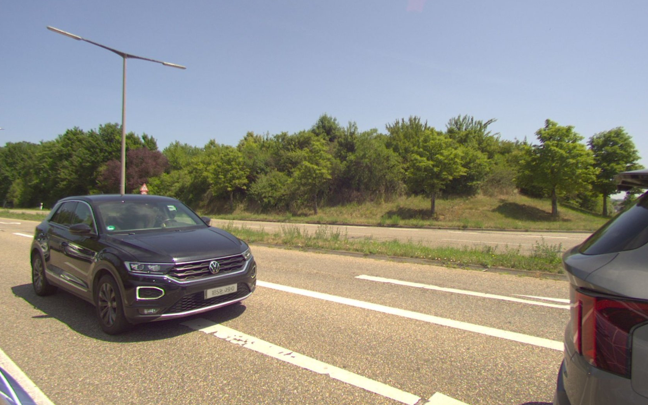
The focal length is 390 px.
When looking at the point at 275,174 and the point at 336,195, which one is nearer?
the point at 336,195

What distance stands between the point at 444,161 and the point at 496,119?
1649 centimetres

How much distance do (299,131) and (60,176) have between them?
149 ft

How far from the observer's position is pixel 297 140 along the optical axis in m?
39.3

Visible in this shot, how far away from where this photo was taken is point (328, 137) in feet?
139

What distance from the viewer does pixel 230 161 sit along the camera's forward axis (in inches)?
1434

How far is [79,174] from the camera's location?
2256 inches

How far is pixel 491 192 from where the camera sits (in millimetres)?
33021

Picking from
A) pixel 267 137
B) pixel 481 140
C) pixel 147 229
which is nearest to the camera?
pixel 147 229

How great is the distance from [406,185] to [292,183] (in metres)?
9.68

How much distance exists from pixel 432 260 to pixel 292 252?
384cm

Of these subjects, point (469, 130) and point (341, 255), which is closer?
point (341, 255)

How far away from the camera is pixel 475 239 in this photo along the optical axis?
550 inches

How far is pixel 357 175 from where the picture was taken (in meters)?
34.3

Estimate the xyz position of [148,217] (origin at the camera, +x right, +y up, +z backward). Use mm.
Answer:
(-2744, -233, -6020)

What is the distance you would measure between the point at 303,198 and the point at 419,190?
10.9m

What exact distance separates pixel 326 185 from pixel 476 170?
1271 centimetres

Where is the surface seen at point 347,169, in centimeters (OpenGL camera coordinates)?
(201, 275, -3305)

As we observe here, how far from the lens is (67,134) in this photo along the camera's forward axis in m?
62.8

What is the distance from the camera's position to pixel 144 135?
2128 inches

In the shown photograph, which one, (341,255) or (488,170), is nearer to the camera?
(341,255)

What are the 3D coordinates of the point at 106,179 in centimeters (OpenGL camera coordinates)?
(-2768, 287, -4878)

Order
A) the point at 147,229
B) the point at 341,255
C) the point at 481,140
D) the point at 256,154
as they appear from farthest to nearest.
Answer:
the point at 256,154 > the point at 481,140 > the point at 341,255 > the point at 147,229
